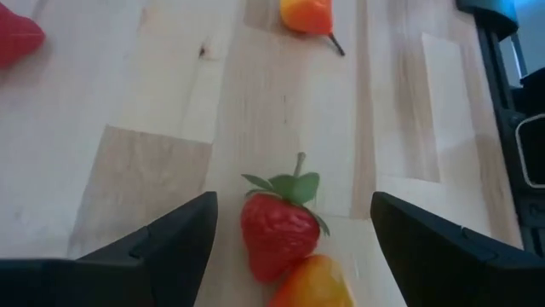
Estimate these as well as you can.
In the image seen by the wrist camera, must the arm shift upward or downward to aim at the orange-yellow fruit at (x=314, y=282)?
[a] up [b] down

b

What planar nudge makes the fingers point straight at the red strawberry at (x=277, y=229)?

0.4 inches to the left, then 0.1 inches down

